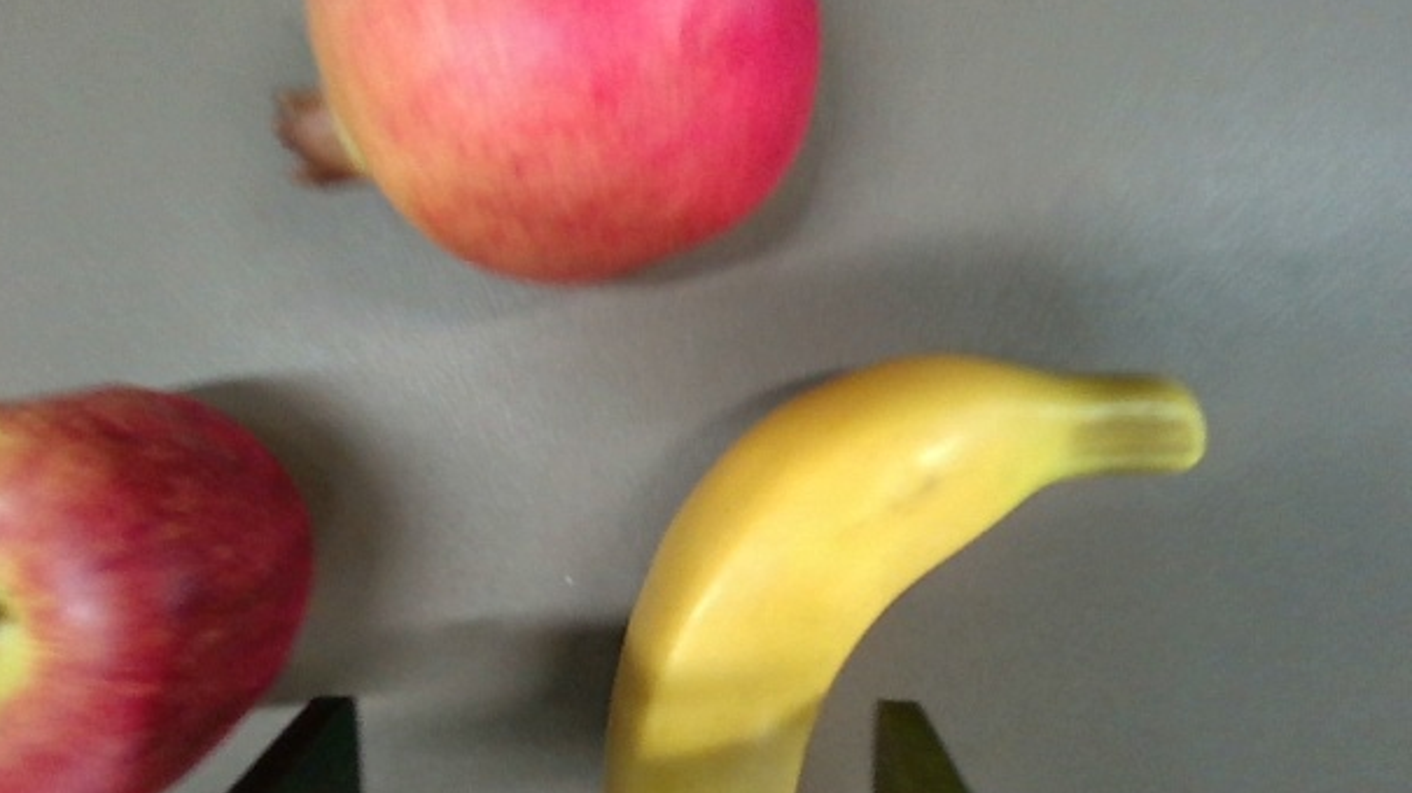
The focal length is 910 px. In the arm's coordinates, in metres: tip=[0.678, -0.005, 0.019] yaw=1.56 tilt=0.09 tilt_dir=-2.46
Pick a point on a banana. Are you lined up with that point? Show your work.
Banana: at (855, 530)
Where the gripper would land: (615, 753)
Error right in the picture ≈ 0.042 m
Error up in the picture ≈ 0.041 m
Picture right, in the arm's axes = (cos(yaw), sin(yaw)) = (cos(1.56), sin(1.56)) = (0.011, 1.000)
Picture up, in the arm's axes = (-sin(yaw), cos(yaw)) = (-1.000, 0.011)
Move = error right × picture right + error up × picture up = 0.042 × (0.011, 1.000) + 0.041 × (-1.000, 0.011) = (-0.041, 0.042) m
Goal = tip + move = (0.678, -0.005) + (-0.041, 0.042) = (0.637, 0.037) m
Distance to move = √((-0.041)² + 0.042²) = 0.059 m
Lined up (within 0.02 m)? 0.059 ≥ 0.02, so no
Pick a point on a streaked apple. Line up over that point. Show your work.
Streaked apple: at (82, 612)
Where the gripper would land: (615, 753)
Error right in the picture ≈ -0.069 m
Error up in the picture ≈ 0.036 m
Picture right, in the arm's axes = (cos(yaw), sin(yaw)) = (cos(1.56), sin(1.56)) = (0.011, 1.000)
Picture up, in the arm's axes = (-sin(yaw), cos(yaw)) = (-1.000, 0.011)
Move = error right × picture right + error up × picture up = -0.069 × (0.011, 1.000) + 0.036 × (-1.000, 0.011) = (-0.037, -0.069) m
Goal = tip + move = (0.678, -0.005) + (-0.037, -0.069) = (0.641, -0.074) m
Distance to move = √((-0.037)² + (-0.069)²) = 0.078 m
Lined up already (within 0.02 m)? 0.078 ≥ 0.02, so no
